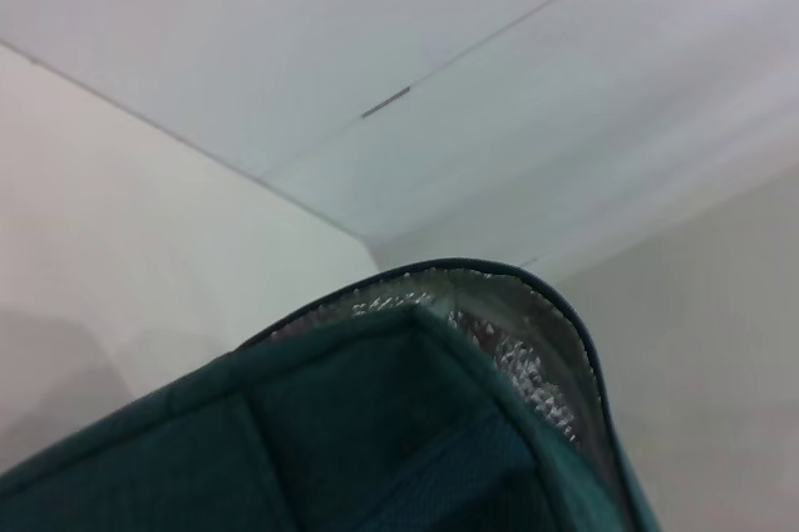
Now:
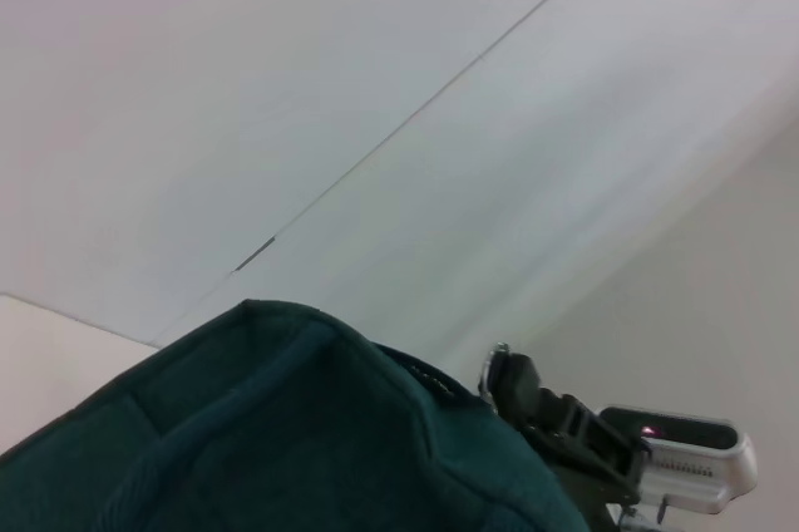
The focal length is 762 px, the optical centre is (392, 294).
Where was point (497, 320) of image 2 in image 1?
[619, 214]
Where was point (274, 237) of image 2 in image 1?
[408, 88]
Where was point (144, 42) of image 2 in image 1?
out of view
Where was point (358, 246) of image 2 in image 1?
[496, 114]
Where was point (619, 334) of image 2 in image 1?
[745, 253]
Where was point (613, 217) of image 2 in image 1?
[784, 127]
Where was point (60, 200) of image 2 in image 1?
[182, 9]
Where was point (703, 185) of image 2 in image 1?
out of view
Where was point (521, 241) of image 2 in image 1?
[675, 136]
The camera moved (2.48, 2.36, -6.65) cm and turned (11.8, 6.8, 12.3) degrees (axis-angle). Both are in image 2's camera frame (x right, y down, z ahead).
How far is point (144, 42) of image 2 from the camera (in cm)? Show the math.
Match in image 1: out of view, so can't triangulate
Depth by eye ~ 42.8 cm
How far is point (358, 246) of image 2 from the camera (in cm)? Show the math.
Match in image 1: (496, 114)
Lens distortion: small
With the camera's turn undone = (496, 114) rotated by (-11.8, -6.8, -12.3) degrees = (381, 266)
Disparity in x = 381 - 358 = 23 px
Pixels from centre = 381 - 392 = -11 px
Depth = (focal length * move right - pixels from centre * move ahead) / disparity = (762 * 2.48 - (-11) * (-6.65)) / 23 = (1889.76 - 73.15) / 23 = 1816.61 / 23 = 79.0 cm
